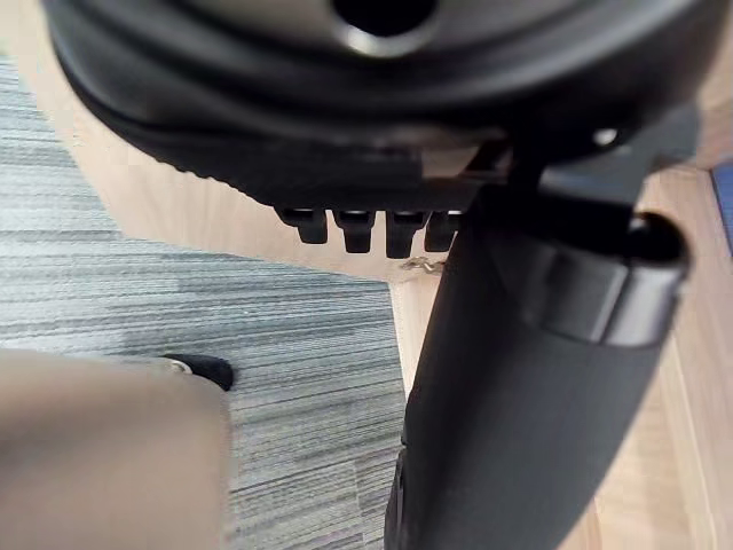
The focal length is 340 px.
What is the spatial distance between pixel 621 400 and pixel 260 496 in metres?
0.615

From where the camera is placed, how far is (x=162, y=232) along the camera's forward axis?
461 millimetres

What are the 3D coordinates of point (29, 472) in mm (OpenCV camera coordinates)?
(-148, 76, 142)

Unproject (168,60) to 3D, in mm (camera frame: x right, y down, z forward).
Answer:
(-24, -27, 39)

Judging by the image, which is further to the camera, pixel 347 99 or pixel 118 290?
pixel 118 290

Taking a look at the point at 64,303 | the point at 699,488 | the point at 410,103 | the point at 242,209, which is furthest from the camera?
the point at 64,303

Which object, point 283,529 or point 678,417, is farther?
point 283,529

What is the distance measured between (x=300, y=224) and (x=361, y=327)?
21.15 inches

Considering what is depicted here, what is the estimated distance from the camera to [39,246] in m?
0.483

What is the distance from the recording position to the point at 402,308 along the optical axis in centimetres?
65.2

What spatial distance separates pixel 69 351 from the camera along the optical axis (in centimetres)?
47.7

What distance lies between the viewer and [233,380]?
54.8cm

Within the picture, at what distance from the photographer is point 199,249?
1.850 feet

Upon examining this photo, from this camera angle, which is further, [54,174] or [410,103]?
[54,174]

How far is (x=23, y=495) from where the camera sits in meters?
0.133

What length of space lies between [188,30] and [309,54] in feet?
0.042

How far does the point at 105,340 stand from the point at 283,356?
25.0 centimetres

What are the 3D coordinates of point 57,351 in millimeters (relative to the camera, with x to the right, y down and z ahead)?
(-445, 79, 472)

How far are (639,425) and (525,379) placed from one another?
34.2 centimetres

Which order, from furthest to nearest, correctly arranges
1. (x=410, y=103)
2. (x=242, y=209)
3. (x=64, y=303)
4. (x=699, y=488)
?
(x=64, y=303) > (x=242, y=209) > (x=699, y=488) > (x=410, y=103)

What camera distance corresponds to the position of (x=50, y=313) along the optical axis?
0.476 metres

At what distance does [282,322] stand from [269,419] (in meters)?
0.159

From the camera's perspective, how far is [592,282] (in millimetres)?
39
